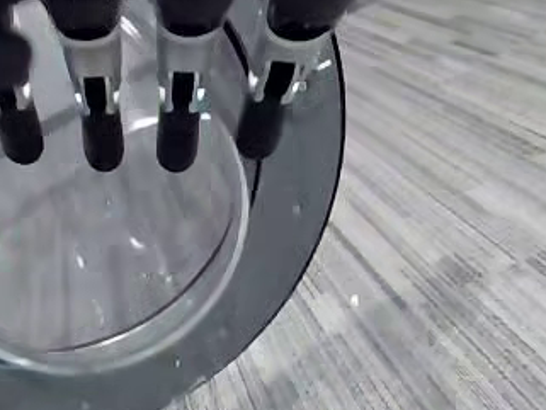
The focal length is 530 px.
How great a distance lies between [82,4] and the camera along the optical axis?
126 mm

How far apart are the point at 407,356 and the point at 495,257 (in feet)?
0.682

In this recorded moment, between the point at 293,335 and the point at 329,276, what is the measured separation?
131 mm

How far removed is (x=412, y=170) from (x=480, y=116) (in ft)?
0.660

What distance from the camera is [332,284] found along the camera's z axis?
2.808 ft

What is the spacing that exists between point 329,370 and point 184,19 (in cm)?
64.9

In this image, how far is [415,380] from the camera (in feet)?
2.188

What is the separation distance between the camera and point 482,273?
0.792 metres

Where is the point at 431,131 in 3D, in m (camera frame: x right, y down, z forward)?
(0.302, -0.138, 1.164)

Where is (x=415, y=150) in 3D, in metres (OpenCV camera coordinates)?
(0.266, -0.099, 1.124)

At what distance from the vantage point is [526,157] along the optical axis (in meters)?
0.999

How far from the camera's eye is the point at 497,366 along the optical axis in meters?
0.650

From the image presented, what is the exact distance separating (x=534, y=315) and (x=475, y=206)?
0.256 m

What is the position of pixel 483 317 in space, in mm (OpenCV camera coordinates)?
(260, 145, 721)

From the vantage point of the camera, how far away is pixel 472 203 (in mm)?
937

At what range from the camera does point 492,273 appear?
78.7cm

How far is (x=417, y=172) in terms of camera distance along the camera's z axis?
1057 millimetres

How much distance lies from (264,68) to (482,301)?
0.667 metres
